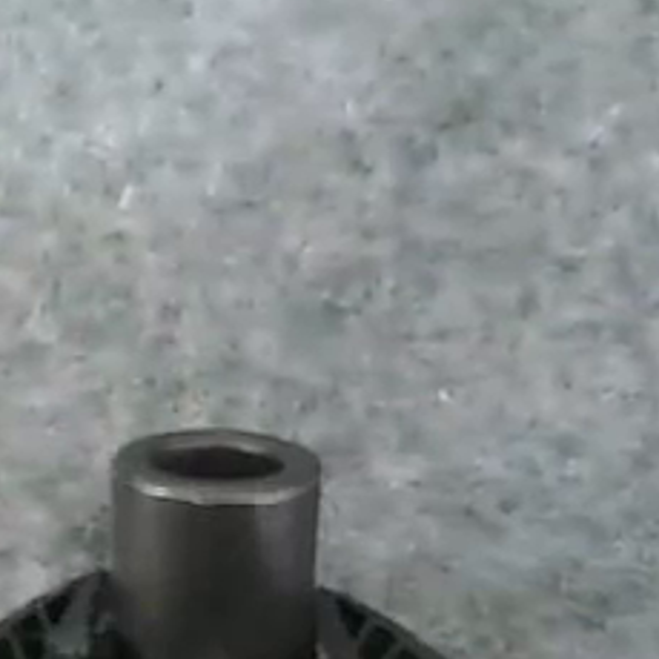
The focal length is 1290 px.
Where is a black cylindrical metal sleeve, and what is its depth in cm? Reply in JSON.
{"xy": [213, 583], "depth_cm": 11.5}
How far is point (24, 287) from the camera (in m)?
0.143
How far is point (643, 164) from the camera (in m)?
0.141
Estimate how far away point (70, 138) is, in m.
0.144
